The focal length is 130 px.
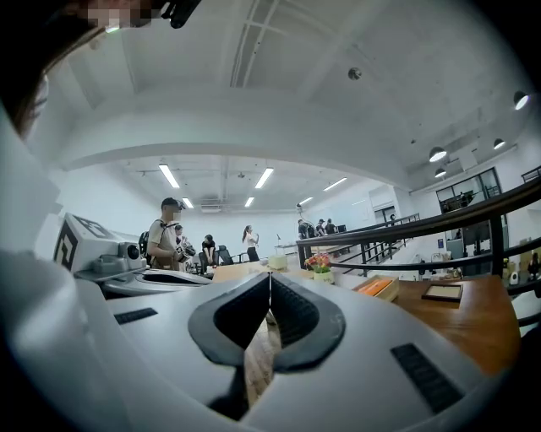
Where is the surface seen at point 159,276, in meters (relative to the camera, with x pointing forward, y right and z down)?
(0.106, -0.126, 0.072)

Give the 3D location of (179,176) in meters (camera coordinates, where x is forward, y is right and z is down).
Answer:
(3.449, -2.917, -1.120)

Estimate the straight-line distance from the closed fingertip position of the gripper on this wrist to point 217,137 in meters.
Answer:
1.671

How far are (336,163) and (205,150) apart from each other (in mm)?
1990

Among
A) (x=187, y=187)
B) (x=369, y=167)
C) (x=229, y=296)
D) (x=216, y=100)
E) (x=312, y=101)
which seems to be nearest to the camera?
(x=229, y=296)

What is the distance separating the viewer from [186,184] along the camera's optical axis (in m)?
3.922

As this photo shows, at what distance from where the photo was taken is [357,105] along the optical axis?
6.185ft

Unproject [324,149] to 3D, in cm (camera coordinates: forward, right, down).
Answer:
(191.3, 86.0, -103.7)

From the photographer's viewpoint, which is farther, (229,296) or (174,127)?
(174,127)

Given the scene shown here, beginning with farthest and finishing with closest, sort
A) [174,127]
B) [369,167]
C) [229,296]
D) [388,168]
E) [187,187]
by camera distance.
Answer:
1. [187,187]
2. [388,168]
3. [369,167]
4. [174,127]
5. [229,296]

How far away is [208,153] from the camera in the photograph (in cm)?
141.8

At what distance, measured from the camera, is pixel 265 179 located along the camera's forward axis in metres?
3.548

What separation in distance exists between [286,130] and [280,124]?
0.135 metres

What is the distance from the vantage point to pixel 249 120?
5.076 ft

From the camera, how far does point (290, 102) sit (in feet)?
6.314

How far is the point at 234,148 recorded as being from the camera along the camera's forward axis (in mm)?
1427

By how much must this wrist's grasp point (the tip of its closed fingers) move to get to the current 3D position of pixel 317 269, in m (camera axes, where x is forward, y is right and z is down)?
(0.580, 0.270, 0.282)

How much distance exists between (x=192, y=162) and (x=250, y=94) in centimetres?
236.3

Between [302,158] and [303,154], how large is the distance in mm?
65

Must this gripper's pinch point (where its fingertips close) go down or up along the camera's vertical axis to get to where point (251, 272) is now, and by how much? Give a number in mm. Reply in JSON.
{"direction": "down", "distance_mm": 543}

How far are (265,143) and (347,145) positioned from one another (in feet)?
5.936

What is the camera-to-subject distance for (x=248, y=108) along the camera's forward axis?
1.590 meters

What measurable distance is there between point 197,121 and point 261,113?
93.8cm

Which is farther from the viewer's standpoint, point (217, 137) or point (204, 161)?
point (204, 161)

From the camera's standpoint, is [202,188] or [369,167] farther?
[202,188]

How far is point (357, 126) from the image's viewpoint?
7.944ft

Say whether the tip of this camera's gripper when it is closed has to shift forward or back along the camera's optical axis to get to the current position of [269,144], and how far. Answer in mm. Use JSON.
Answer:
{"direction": "forward", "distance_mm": 1452}
